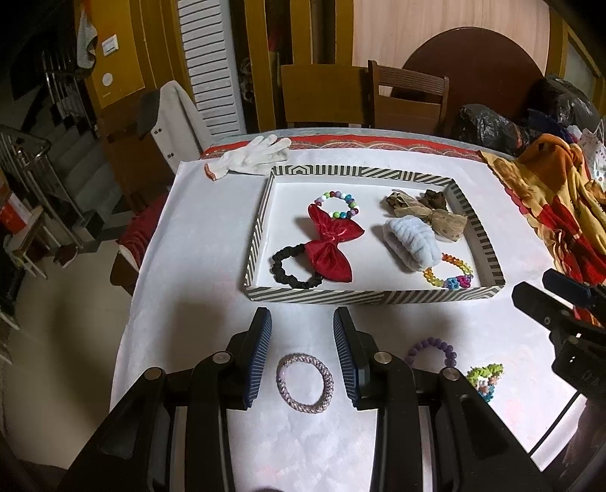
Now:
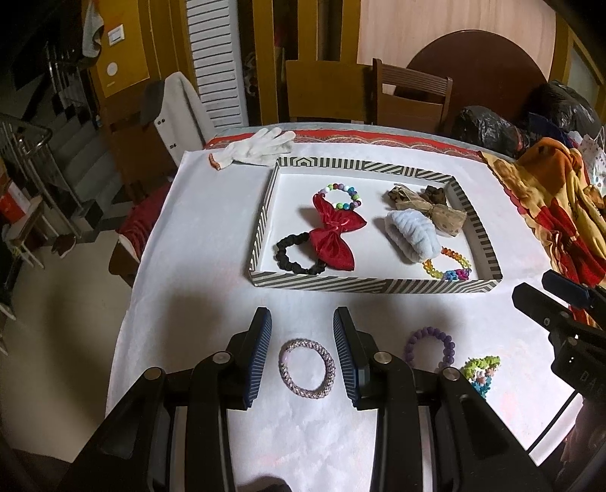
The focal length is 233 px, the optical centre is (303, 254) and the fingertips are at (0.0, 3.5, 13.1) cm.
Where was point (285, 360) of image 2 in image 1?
[282, 375]
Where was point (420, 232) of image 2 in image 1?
[419, 240]
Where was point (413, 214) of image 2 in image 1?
[412, 221]
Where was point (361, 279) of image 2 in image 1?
[358, 292]
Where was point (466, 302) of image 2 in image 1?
[467, 309]
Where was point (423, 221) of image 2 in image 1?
[422, 228]
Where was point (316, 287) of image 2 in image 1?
[313, 301]
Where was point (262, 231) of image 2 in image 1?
[257, 244]
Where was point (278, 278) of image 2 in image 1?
[274, 293]
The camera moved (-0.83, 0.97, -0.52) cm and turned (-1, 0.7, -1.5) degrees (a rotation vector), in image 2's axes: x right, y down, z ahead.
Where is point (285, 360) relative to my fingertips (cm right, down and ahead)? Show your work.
In image 1: (282, 375)
Lens distortion: too large to triangulate
Depth: about 21.7 cm
Right of the camera: about -1.9 cm
Down from the camera: about 10.7 cm
From the fingertips = (right, down, depth) - fingertips = (-1.9, 10.7, 21.7) - (0.0, 3.5, 13.1) = (-1.9, 7.2, 8.6) cm
Between the fingers? no
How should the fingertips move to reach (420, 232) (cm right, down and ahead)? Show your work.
In image 1: (419, 240)
Lens distortion: small
Corrected for the turn = (419, 240) rotated by (1, -0.7, 1.5) degrees = (416, 239)
Disparity in y = 239 - 232 = 7 px, too small to triangulate
Depth: about 26.5 cm
Right of the camera: about 14.6 cm
Down from the camera: about -2.7 cm
From the fingertips = (right, down, depth) - fingertips = (14.6, -2.7, 26.5) - (0.0, 3.5, 13.1) = (14.6, -6.2, 13.4) cm
Between the fingers? no
